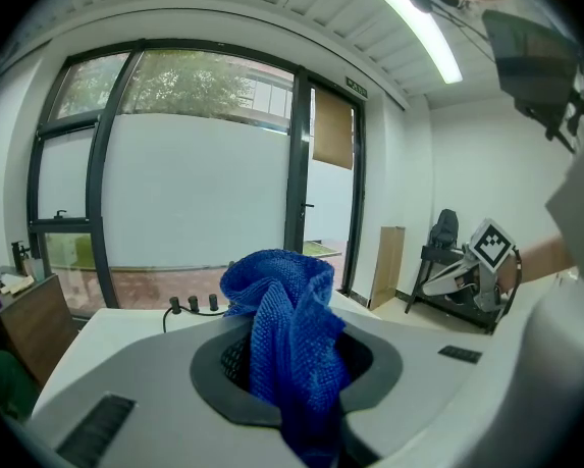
Is distance camera to the surface at x=216, y=311 smaller than 30 centimeters? True or false? False.
How far is the surface at x=355, y=101 away from the surface at x=410, y=286? [cm] That's roughly 243 centimeters.
Looking at this photo, what's the depth of the surface at x=410, y=286? [cm] Roughly 165 centimeters from the viewpoint.
From the camera, how far is the surface at x=188, y=270? [cm] 102 centimeters or so.
